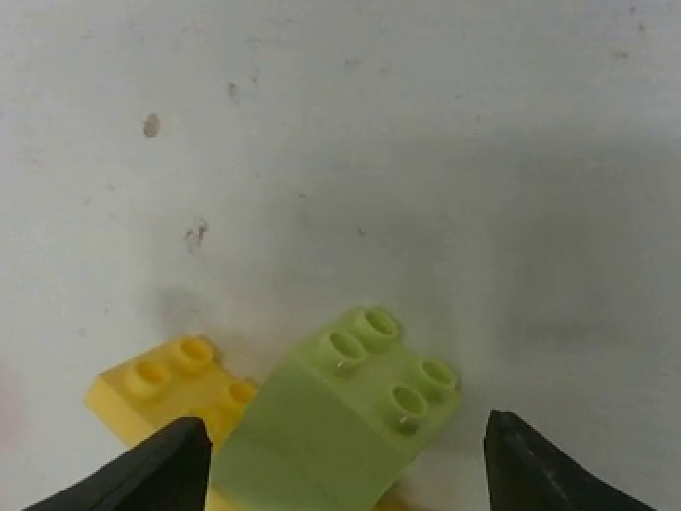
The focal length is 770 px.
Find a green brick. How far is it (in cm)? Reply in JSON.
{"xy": [354, 404], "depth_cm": 14.3}
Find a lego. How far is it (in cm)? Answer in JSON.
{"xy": [170, 383], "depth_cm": 17.2}
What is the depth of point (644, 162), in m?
0.138
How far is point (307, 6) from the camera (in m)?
0.155
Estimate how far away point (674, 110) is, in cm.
13.3
